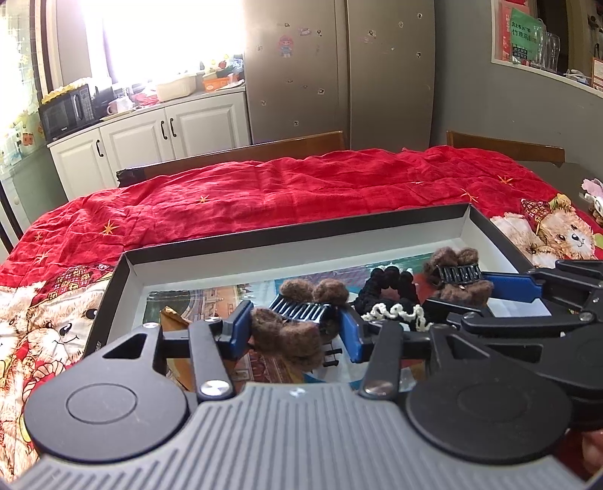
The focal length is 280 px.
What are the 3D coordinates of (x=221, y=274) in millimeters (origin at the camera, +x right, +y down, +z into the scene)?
(-62, 28, 218)

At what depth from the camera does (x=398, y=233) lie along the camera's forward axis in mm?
233

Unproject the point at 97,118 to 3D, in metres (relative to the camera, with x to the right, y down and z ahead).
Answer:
(-1.210, -0.731, 1.251)

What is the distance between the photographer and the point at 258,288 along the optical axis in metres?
0.209

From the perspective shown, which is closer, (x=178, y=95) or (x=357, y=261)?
(x=357, y=261)

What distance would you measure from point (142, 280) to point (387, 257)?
8.19 inches

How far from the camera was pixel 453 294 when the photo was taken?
15.6cm

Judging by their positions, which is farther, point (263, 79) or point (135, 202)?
point (263, 79)

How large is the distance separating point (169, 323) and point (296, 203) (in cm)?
20.9

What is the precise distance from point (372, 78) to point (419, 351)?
128.7 cm

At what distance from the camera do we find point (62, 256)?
0.262 meters

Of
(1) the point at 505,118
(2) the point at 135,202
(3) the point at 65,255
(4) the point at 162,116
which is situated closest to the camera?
(3) the point at 65,255

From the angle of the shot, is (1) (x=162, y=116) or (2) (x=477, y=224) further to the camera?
(1) (x=162, y=116)

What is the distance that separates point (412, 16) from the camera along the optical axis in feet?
2.988

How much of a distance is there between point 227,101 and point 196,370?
1.550 metres

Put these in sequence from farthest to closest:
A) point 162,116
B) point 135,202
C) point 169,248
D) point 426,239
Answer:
point 162,116 → point 135,202 → point 426,239 → point 169,248

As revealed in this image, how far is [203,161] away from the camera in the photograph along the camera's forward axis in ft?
1.675

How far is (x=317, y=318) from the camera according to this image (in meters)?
0.139

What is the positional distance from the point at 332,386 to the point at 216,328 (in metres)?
0.063

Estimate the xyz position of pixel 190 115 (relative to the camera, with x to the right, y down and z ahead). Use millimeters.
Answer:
(-597, -684, 1360)

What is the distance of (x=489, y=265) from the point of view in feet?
0.677

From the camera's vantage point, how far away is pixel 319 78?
1.060m

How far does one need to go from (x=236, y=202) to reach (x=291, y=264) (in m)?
0.129
